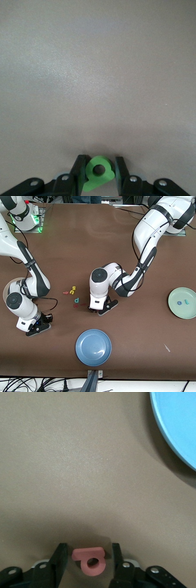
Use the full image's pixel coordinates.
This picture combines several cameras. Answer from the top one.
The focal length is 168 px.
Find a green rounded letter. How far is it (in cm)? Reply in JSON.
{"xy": [94, 180], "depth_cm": 14.9}
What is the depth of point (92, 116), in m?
0.160
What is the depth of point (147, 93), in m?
0.159
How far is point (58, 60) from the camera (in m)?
0.163
